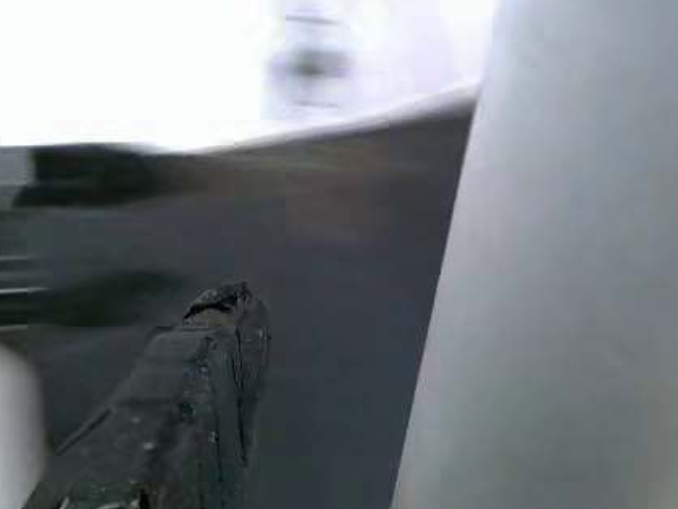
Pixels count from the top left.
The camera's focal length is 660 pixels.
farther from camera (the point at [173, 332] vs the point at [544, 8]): The point at [173, 332].
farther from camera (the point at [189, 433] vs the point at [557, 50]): The point at [189, 433].
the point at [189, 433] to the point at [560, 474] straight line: 3.8 cm.
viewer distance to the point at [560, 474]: 6.0 cm.
